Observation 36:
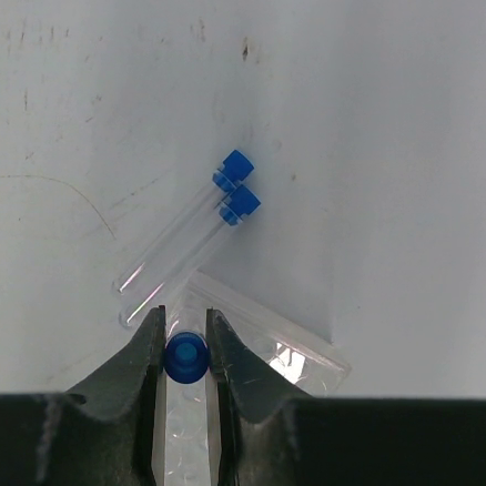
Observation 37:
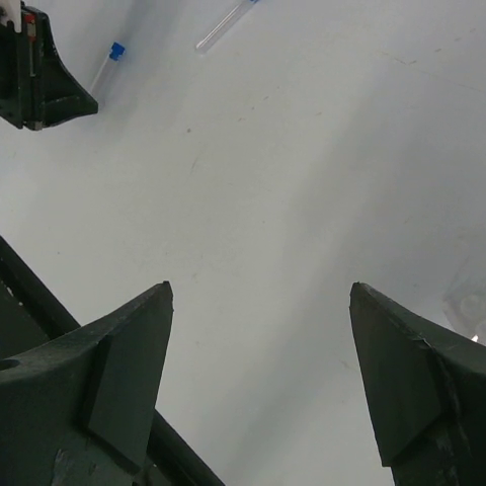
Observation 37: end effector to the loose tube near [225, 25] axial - 331 millimetres.
